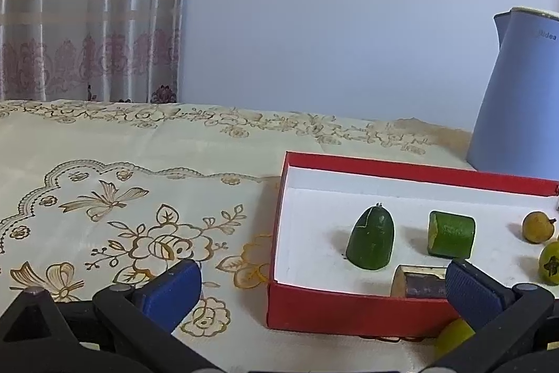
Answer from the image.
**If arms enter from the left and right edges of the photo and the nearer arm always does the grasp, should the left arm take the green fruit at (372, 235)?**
no

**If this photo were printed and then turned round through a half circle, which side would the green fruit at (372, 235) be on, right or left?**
left

